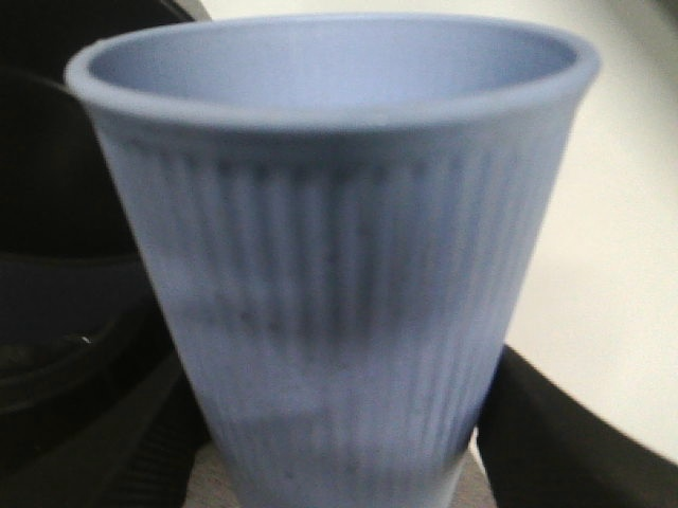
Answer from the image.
How far does the camera sit from point (641, 269)? Tell me briefly.
It's about 34.3 centimetres away.
Is point (586, 188) more distant from the camera than 65 centimetres? (yes/no)
No
Please report the distance between the lens and point (334, 57). Tell me briefly.
Looks like 10.5 centimetres.
Please report the distance between the lens and point (220, 352). Tell me briefly.
It's about 7.6 centimetres away.
Which one is more in the foreground, point (495, 229) or point (613, 112)? Tell me briefly.
Looks like point (495, 229).
Please tell me the depth of point (349, 328) as seen from the camera. Tell me briefly.
Depth: 6.6 centimetres.
